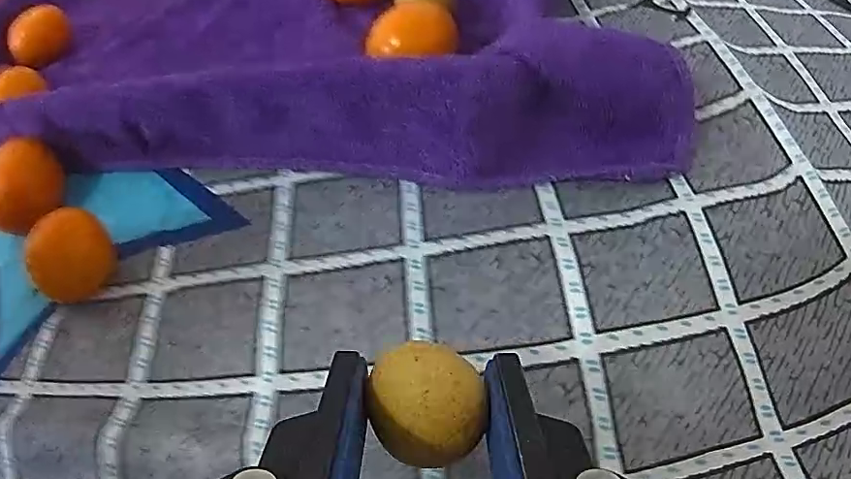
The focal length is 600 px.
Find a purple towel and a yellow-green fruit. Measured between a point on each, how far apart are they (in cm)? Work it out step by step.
Purple towel: pixel (211, 50), depth ≈ 25.9 cm
Yellow-green fruit: pixel (426, 405), depth ≈ 10.4 cm
Gap across the image ≈ 15.0 cm
Depth gap = 25.9 - 10.4 = 15.5 cm
Straight-line distance = sqrt(gap across the image^2 + depth gap^2) = sqrt(15.0^2 + 15.5^2) = 21.6 cm
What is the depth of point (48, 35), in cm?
27.5
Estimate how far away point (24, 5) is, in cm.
31.0
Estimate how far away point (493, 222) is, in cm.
17.8
